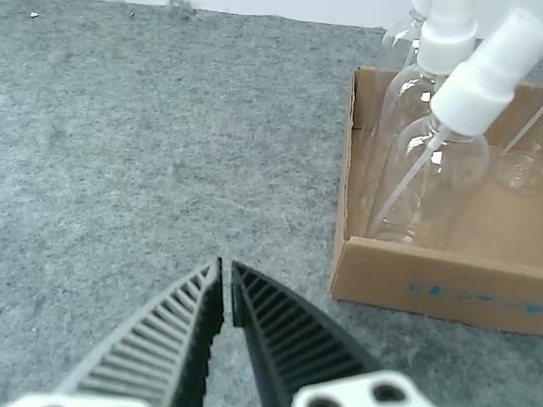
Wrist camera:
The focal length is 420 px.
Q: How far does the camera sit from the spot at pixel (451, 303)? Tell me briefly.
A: I'd say 226 mm.
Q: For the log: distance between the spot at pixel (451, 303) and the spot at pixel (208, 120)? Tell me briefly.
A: That's roughly 245 mm.
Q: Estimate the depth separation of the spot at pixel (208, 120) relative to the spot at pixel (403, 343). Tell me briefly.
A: Around 135 mm, I think.
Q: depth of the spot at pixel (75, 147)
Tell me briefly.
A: I'd estimate 342 mm.
